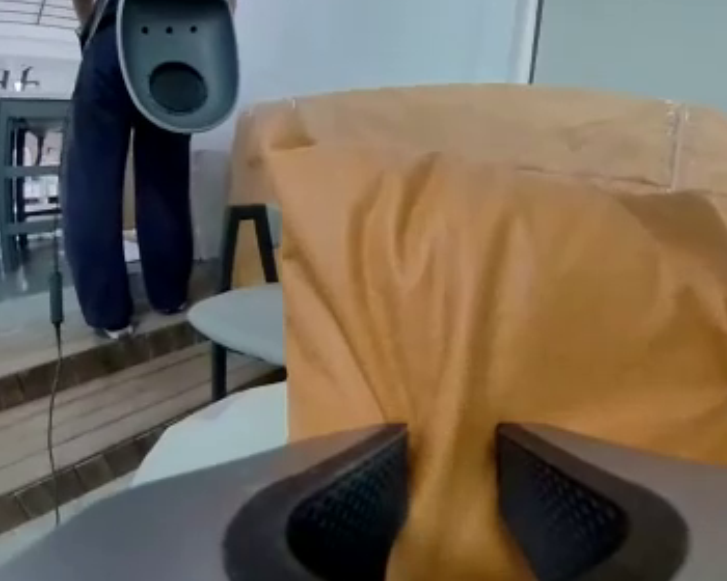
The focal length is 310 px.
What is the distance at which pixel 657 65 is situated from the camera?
0.50 metres

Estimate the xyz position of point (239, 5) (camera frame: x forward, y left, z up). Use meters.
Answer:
(1.307, 0.756, 1.459)

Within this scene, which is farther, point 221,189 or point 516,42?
point 221,189

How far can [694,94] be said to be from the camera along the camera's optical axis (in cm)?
45.6

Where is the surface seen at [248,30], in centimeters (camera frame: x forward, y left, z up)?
(126.9, 64.0, 123.3)

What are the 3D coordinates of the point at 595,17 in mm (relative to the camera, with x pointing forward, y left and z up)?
(570, -648, 846)

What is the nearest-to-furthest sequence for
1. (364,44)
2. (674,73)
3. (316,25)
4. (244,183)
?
(674,73), (364,44), (316,25), (244,183)

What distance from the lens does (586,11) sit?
58.0cm

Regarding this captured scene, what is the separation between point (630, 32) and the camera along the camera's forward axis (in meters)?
0.52

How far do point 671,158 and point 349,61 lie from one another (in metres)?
1.02

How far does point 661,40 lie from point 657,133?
0.44m

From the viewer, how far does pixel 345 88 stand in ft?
3.15

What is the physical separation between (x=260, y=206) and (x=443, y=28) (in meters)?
0.72

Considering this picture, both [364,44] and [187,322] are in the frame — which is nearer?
[364,44]

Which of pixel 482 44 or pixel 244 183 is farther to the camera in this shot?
pixel 244 183

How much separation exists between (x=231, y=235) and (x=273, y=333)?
30.1 centimetres

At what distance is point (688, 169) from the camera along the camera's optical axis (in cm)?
40.6

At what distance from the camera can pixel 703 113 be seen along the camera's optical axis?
1.161ft

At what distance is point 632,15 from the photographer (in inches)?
19.54

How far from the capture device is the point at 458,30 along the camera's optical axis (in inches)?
27.24

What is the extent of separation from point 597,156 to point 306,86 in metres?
1.04

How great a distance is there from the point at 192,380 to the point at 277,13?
1.49m

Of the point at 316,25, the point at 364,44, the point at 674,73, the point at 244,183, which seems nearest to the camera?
the point at 674,73
